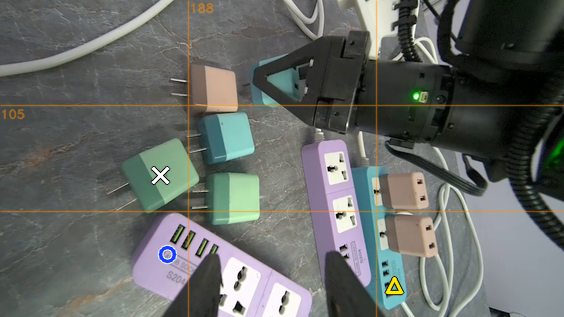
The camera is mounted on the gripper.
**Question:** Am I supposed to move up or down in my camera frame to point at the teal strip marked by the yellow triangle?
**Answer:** down

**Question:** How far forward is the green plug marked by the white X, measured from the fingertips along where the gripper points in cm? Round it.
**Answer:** 9

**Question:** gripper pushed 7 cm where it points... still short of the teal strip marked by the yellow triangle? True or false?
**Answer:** True.

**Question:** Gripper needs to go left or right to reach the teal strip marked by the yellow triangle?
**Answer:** right

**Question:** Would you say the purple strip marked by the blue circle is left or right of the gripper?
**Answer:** left

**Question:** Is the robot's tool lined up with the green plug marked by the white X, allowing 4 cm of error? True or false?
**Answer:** False.

